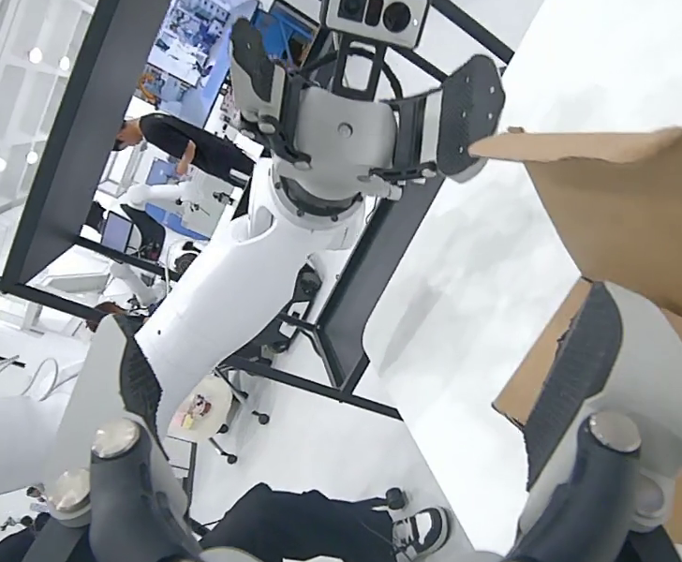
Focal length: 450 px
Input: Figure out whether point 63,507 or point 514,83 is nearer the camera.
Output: point 63,507
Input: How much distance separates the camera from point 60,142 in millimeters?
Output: 709
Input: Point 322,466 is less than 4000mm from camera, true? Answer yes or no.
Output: Yes
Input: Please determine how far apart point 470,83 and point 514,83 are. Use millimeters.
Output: 294
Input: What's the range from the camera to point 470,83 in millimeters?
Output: 220
